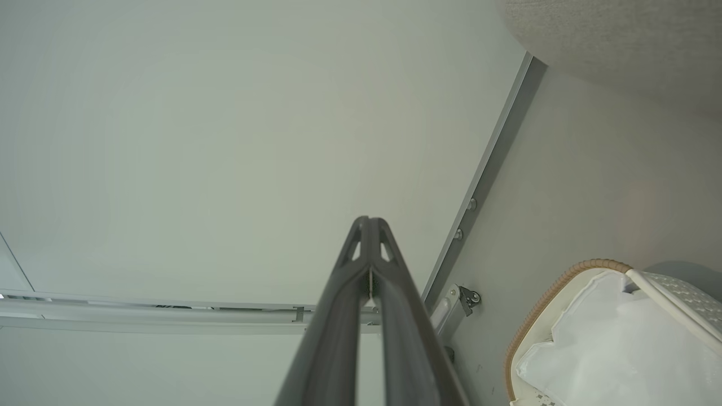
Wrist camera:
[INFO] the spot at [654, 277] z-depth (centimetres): 32
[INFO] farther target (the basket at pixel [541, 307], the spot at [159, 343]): spot at [159, 343]
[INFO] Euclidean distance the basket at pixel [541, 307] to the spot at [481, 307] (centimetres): 37
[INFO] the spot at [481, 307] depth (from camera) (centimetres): 75
